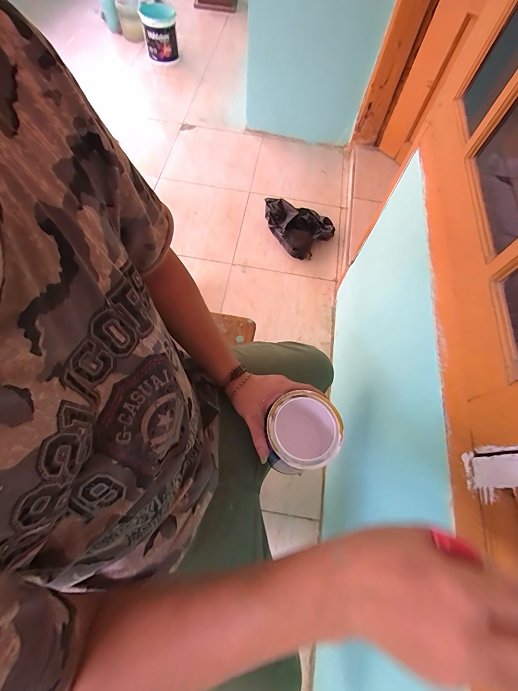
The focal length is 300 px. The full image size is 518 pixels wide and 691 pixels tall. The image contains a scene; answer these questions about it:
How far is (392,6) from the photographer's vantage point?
41.47 inches

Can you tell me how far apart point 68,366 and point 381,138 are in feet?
5.322

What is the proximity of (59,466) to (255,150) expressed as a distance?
160.0 centimetres

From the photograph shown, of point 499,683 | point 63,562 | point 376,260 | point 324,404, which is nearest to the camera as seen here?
point 499,683

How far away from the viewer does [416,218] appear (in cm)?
60.5

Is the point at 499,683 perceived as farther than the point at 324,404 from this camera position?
No

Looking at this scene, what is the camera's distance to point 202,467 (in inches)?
15.41

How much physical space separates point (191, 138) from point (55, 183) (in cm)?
156.1

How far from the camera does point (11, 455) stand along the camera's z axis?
171 millimetres

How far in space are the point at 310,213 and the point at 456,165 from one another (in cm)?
80.8

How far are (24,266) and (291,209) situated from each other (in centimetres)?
109.6

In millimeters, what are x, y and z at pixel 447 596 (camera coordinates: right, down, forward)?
(104, 139, 168)

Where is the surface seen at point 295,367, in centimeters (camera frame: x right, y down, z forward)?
(6.7, 4.0, 56.4)

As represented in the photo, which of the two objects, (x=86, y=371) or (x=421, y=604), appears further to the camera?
(x=86, y=371)

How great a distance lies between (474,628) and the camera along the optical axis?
161 mm

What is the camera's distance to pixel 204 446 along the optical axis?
404 millimetres

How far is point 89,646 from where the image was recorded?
0.216 metres

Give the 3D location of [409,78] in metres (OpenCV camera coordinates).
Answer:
(0.582, -1.033, 1.178)

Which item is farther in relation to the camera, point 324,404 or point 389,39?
point 389,39

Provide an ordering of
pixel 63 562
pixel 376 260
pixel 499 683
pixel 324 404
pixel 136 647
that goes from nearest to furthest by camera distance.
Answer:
1. pixel 499 683
2. pixel 136 647
3. pixel 63 562
4. pixel 324 404
5. pixel 376 260

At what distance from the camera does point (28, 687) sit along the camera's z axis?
176 millimetres

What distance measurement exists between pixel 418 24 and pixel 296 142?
578 mm

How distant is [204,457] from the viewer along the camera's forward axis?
0.399 meters
